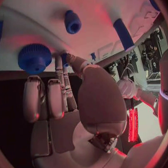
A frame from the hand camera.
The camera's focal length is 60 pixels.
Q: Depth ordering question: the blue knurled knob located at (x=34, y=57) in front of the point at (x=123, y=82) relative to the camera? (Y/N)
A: Y
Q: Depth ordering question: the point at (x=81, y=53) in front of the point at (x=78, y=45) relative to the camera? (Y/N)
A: N
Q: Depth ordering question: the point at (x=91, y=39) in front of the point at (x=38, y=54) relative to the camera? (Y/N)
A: N
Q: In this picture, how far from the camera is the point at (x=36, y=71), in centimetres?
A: 7.9
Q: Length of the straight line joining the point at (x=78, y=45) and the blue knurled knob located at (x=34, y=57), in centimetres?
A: 8.4
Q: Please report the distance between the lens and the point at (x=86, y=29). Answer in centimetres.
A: 7.0
